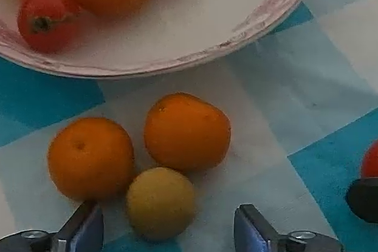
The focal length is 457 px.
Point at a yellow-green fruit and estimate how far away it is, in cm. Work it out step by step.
Pixel: (160, 203)
Endpoints: (160, 167), (160, 240)
Span in the image = 240 - 167 = 73 px
Actual span: about 2.6 cm
Distance = focal length * actual span / span in the image = 457 * 2.6 / 73 = 16.3 cm
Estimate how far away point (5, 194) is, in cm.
17.7
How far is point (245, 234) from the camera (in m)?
0.13
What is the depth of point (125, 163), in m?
0.17
